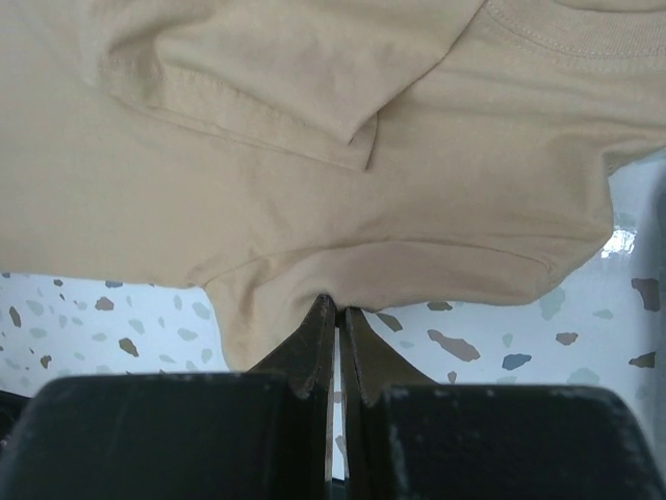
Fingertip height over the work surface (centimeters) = 8.6
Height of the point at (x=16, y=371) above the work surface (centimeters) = 0.0
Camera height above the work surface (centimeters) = 21.4
